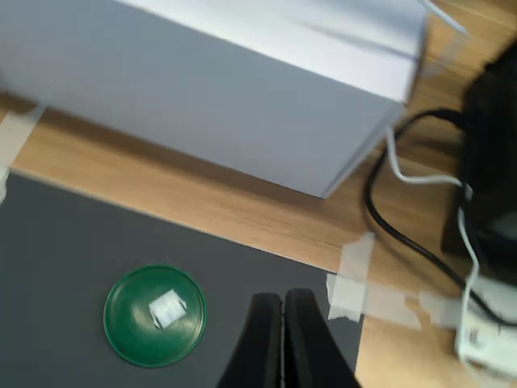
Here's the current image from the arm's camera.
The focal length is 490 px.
The true width of the lid is 8.9cm.
Edge to edge, the terminal spans 2.9cm.
